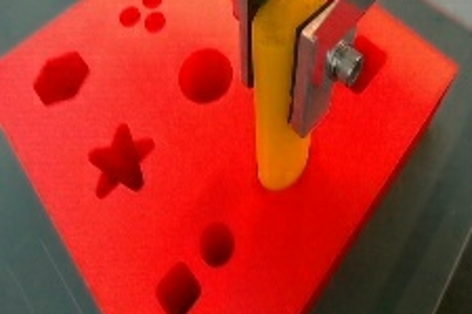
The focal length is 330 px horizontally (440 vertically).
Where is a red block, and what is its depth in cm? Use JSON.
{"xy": [202, 275], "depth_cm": 16.2}
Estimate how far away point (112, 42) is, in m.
0.227
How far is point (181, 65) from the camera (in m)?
0.218
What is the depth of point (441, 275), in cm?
21.0
